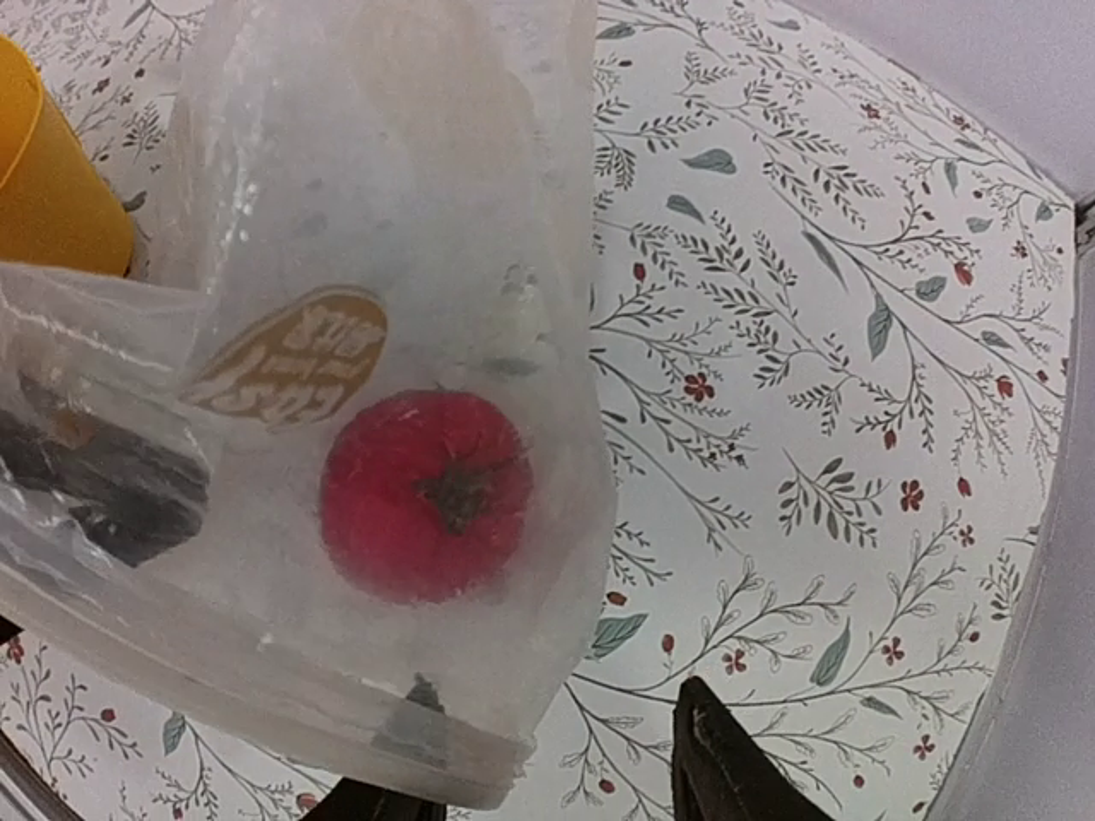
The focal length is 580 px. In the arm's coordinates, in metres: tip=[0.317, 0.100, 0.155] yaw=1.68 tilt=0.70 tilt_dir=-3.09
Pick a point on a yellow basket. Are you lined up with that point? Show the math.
Yellow basket: at (62, 218)
Where the gripper would land if lowered vertically: (539, 619)
Gap right in the image ≈ -0.222 m
Gap up in the image ≈ 0.167 m
Image right, in the arm's axes = (cos(yaw), sin(yaw)) = (cos(1.68), sin(1.68)) = (-0.109, 0.994)
Image up, in the arm's axes = (-sin(yaw), cos(yaw)) = (-0.994, -0.109)
Move = gap right × image right + gap up × image up = -0.222 × (-0.109, 0.994) + 0.167 × (-0.994, -0.109) = (-0.142, -0.239) m
Target = tip + move = (0.317, 0.100) + (-0.142, -0.239) = (0.175, -0.139) m
Length of the move = √((-0.142)² + (-0.239)²) = 0.278 m
Lined up (within 0.02 m)? 0.278 ≥ 0.02, so no
